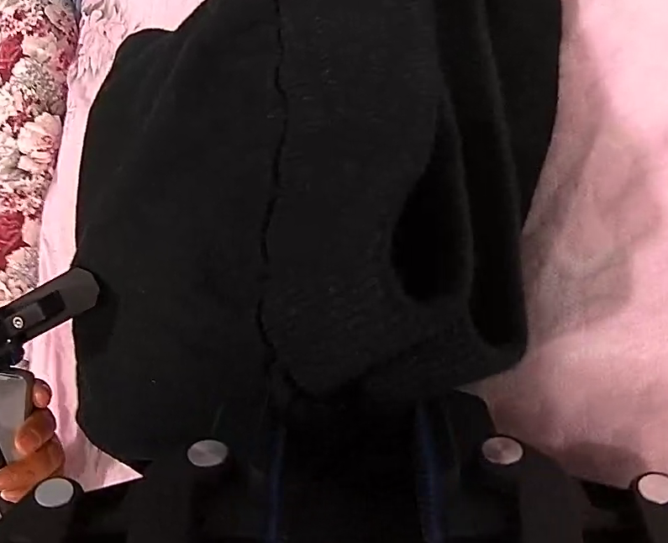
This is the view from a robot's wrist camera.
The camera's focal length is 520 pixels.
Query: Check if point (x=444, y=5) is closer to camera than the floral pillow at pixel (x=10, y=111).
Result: yes
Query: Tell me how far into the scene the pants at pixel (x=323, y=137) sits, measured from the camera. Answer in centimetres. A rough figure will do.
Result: approx. 10cm
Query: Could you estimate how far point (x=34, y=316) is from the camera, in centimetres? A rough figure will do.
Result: approx. 20cm
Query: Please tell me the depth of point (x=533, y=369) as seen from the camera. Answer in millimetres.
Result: approx. 108mm
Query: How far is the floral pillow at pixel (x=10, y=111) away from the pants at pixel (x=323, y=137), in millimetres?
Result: approx. 736mm
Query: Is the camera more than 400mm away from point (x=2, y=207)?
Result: yes
